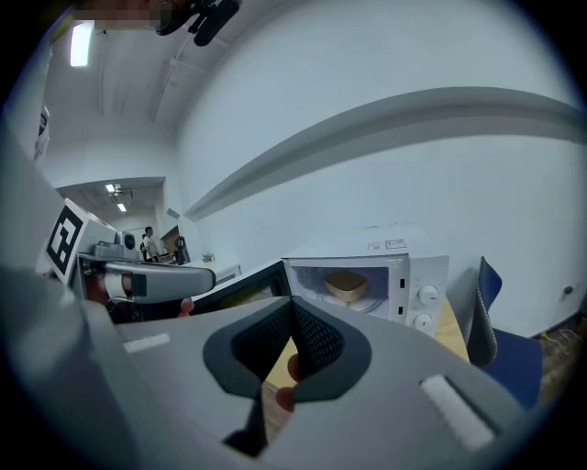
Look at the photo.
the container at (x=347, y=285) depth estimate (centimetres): 45.6
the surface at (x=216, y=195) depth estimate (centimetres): 135.4
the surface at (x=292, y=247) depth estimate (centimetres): 92.7
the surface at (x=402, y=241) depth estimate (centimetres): 30.1
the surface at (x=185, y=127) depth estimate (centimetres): 147.9
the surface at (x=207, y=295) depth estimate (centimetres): 26.7
